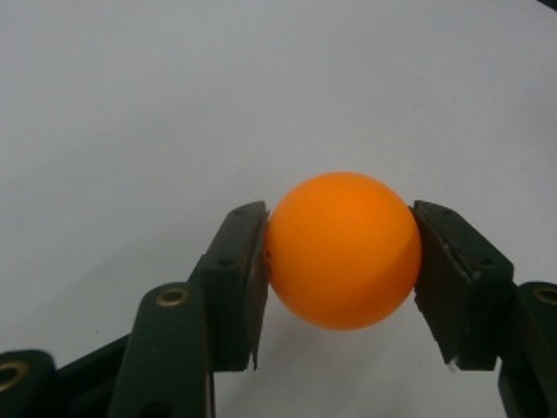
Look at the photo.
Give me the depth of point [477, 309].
6.6 centimetres
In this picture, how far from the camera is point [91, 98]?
18.5 centimetres
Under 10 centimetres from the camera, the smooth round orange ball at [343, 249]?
yes
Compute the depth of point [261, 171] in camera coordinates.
17.8 centimetres
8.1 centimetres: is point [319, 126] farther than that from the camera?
yes
